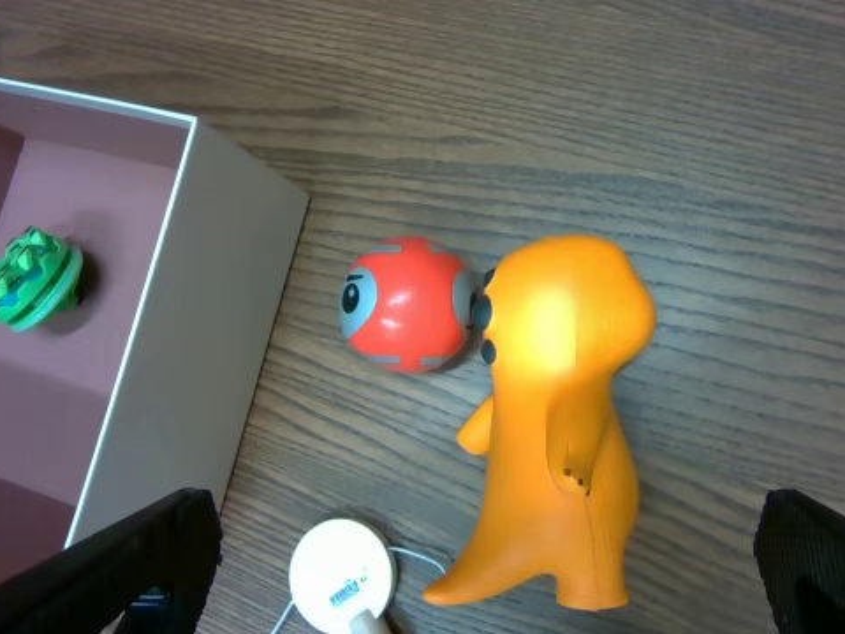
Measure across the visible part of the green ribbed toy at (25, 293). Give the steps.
Physical size ≈ 4.7 cm
Edges: (9, 324), (57, 238)
Size in pixels = √((57 − 9)² + (324 − 238)²) = 98 px
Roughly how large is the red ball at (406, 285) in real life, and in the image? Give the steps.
Physical size ≈ 5.6 cm
Edges: (399, 371), (411, 236)
Size in pixels = √((411 − 399)² + (371 − 236)²) = 136 px
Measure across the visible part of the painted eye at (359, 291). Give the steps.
Physical size ≈ 2.6 cm
Edges: (352, 333), (363, 268)
Size in pixels = √((363 − 352)² + (333 − 268)²) = 66 px
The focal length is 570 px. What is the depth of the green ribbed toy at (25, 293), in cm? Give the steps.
Distance = focal length × physical size / size in pixels = 570 × 4.7 / 98 = 27.3 cm
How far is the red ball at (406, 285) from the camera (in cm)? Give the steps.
Distance = focal length × physical size / size in pixels = 570 × 5.6 / 136 = 23.5 cm
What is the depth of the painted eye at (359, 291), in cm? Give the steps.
Distance = focal length × physical size / size in pixels = 570 × 2.6 / 66 = 22.5 cm
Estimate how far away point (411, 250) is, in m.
0.23
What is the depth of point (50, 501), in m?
0.30
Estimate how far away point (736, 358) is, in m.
0.25
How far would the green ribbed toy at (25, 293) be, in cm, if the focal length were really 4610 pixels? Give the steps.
Distance = focal length × physical size / size in pixels = 4610 × 4.7 / 98 = 221.1 cm
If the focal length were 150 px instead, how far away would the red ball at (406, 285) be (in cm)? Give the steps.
Distance = focal length × physical size / size in pixels = 150 × 5.6 / 136 = 6.2 cm
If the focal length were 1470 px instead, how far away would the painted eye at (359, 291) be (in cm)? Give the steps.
Distance = focal length × physical size / size in pixels = 1470 × 2.6 / 66 = 57.9 cm
